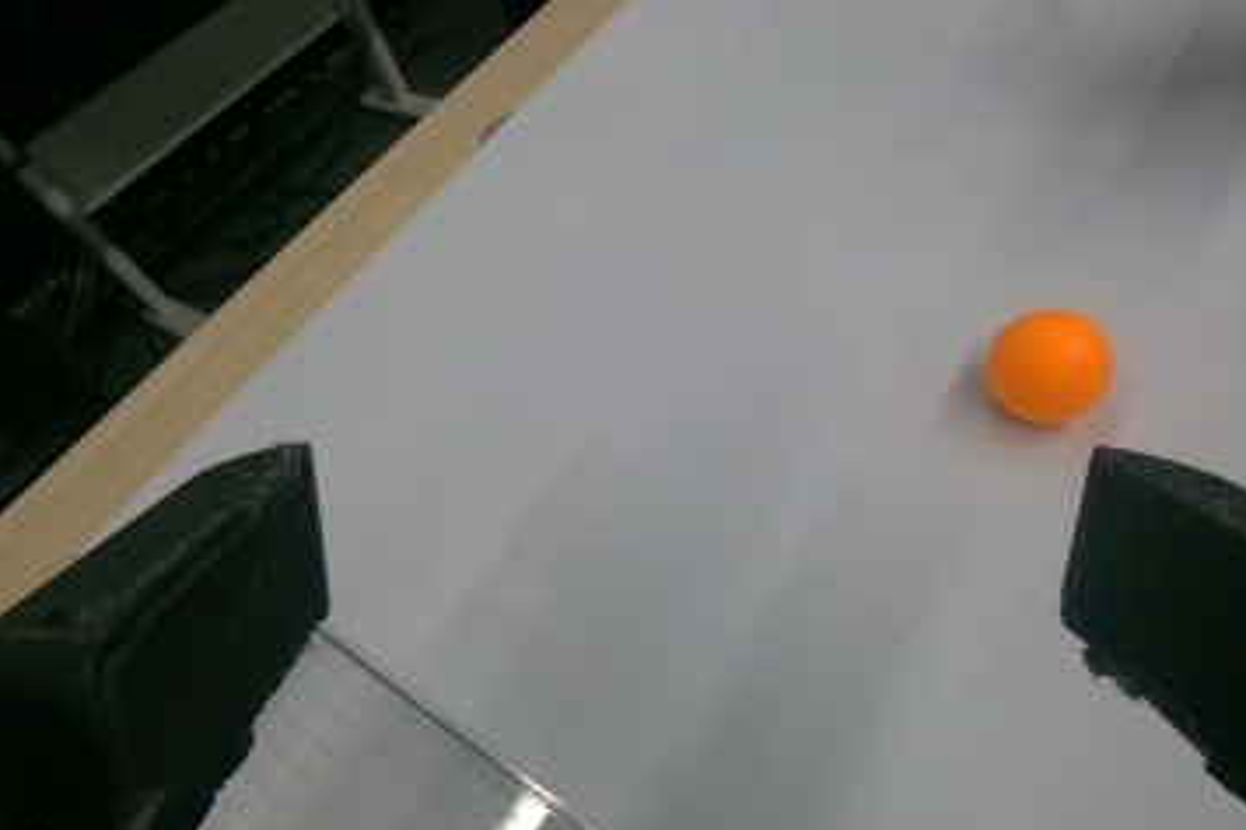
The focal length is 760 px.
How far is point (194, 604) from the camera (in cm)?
6.2
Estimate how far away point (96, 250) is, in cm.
142.3
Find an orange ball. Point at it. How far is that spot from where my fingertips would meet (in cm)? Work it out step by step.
Where the fingertips would meet: pixel (691, 471), depth: about 11.4 cm
Orange ball: pixel (1051, 362), depth: about 25.3 cm
Ahead = object depth - fingertip depth = 25.3 - 11.4 = 13.9 cm
Right of the fingertips: about 13.3 cm
Down from the fingertips: about -2.7 cm
Total distance = sqrt(ahead^2 + right^2 + down^2) = sqrt(13.9^2 + 13.3^2 + (-2.7)^2) = 19.4 cm
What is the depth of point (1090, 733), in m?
0.22
